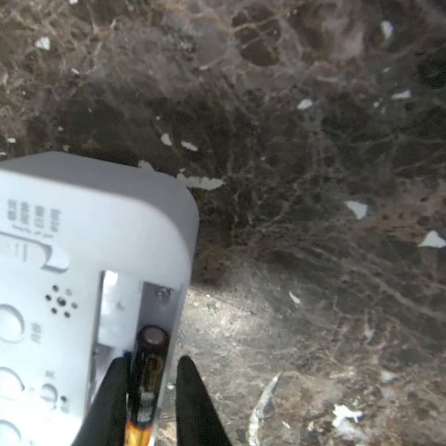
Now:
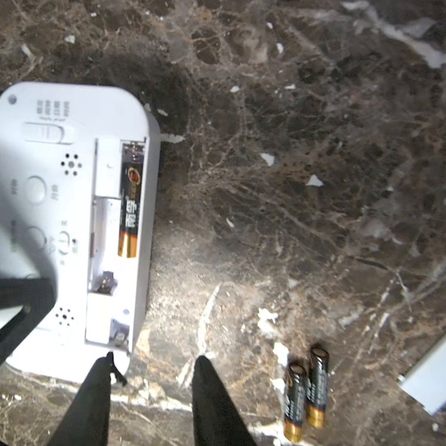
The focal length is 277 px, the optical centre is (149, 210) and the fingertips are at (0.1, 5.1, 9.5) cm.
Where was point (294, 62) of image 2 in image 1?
[412, 52]
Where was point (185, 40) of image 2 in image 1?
[221, 29]
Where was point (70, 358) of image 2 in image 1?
out of view
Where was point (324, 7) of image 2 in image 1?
out of view
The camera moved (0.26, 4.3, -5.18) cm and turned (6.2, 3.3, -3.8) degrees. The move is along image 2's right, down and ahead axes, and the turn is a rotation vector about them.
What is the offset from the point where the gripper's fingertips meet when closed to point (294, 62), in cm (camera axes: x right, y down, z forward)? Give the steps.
Same point in image 1: (412, 52)
Lens distortion: small
With the camera's turn undone = (412, 52) rotated by (-6.2, -3.3, 3.8) degrees = (380, 111)
Parallax in x = 380 - 294 = 86 px
Pixels from centre = 380 - 149 = 231 px
Depth = (focal length × move right - pixels from centre × move ahead) / parallax = (277 × 0.26 - 231 × (-5.18)) / 86 = (72.02 - (-1196.58)) / 86 = 1268.6 / 86 = 14.8 cm
Right of the camera ≈ 7.8 cm
Down from the camera ≈ -7.4 cm
From the fingertips = (right, down, depth) - fingertips = (7.8, -7.4, 14.8) - (0.1, 5.1, 9.5) = (7.7, -12.5, 5.3) cm
Between the fingers? no
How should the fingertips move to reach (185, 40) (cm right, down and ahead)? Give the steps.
Same point in image 1: (221, 29)
Lens distortion: small, but non-square pixels can throw off triangulation
Depth ≈ 15.5 cm
Right of the camera ≈ 2.0 cm
Down from the camera ≈ -8.9 cm
From the fingertips = (right, down, depth) - fingertips = (2.0, -8.9, 15.5) - (0.1, 5.1, 9.5) = (1.9, -14.0, 6.0) cm
Between the fingers? no
